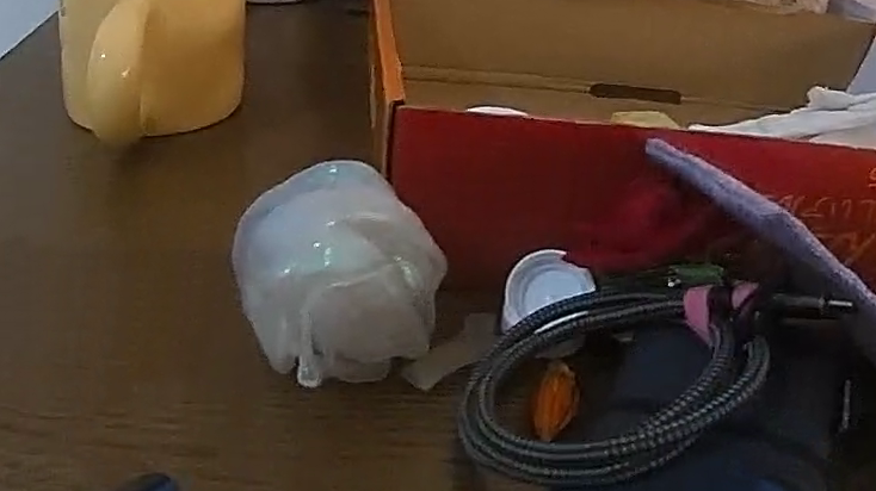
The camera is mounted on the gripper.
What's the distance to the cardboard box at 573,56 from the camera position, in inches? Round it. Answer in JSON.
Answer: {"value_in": 21}
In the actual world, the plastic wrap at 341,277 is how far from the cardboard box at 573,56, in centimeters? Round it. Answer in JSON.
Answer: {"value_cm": 32}
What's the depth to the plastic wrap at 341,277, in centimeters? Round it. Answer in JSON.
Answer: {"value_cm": 24}
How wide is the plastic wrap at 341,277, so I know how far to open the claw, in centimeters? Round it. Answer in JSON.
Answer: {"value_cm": 6}
